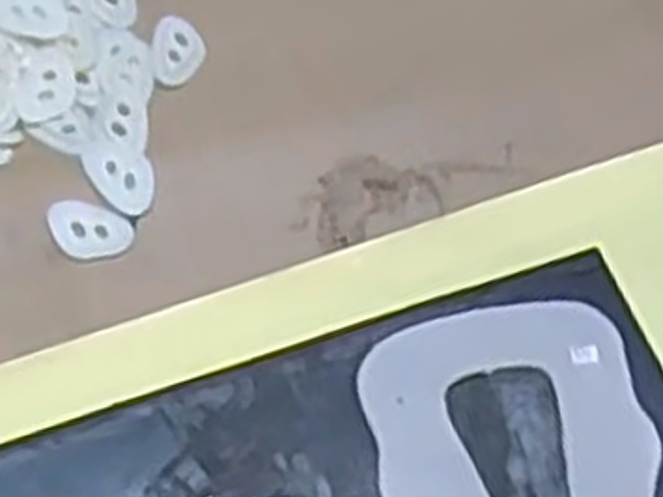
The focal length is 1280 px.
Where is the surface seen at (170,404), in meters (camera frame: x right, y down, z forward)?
(-0.044, 0.043, 0.346)

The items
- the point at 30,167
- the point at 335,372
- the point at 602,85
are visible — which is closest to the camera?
the point at 335,372

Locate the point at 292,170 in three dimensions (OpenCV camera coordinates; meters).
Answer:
(-0.013, -0.024, 0.405)

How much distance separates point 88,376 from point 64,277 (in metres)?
0.038

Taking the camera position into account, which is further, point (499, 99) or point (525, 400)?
point (499, 99)

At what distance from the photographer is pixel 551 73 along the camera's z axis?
0.432 m

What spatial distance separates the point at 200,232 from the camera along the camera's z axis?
39.2 centimetres

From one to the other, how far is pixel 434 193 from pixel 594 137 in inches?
2.21

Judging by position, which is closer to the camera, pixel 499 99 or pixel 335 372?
pixel 335 372

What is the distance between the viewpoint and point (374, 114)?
417 millimetres

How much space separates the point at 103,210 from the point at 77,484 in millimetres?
93

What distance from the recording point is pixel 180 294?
382 millimetres

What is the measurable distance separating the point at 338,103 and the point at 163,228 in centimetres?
7.2

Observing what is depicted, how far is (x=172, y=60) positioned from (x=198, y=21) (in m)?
0.019

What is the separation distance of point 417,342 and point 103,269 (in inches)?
3.79

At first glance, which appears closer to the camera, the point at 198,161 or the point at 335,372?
the point at 335,372

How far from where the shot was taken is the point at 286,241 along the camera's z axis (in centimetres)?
39.6

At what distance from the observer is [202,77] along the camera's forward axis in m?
0.415

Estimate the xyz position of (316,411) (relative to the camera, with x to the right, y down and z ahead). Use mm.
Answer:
(-4, 45, 350)

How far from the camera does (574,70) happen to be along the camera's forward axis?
1.420ft

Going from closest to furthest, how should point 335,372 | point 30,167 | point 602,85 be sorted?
1. point 335,372
2. point 30,167
3. point 602,85

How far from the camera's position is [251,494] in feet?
1.111

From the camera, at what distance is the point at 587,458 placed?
0.353m
